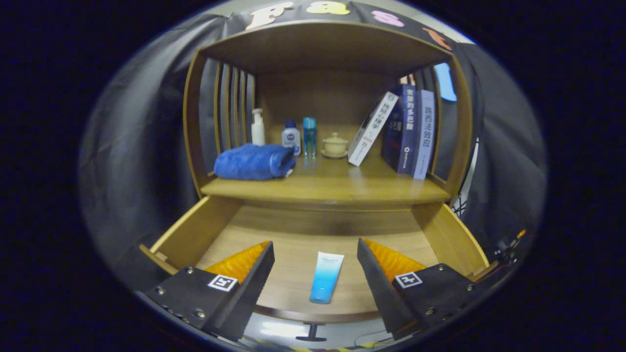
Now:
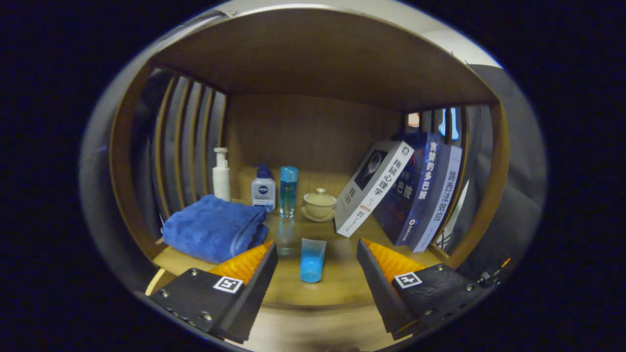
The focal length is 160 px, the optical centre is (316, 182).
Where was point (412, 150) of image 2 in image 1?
[396, 97]
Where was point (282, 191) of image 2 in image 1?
[305, 137]
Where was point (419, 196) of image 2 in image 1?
[407, 127]
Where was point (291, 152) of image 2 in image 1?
[310, 111]
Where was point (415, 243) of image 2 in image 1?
[413, 169]
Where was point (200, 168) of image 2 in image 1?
[241, 126]
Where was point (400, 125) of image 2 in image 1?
[395, 86]
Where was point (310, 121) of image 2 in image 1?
[323, 87]
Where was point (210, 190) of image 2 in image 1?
[249, 140]
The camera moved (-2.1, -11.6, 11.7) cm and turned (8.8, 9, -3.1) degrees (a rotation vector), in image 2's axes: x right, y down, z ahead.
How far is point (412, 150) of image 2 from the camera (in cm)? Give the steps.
In image 1: (396, 97)
Lens distortion: too large to triangulate
Estimated depth ≈ 26.7 cm
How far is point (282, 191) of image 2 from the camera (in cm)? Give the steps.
In image 1: (305, 137)
Lens distortion: too large to triangulate
Estimated depth ≈ 36.7 cm
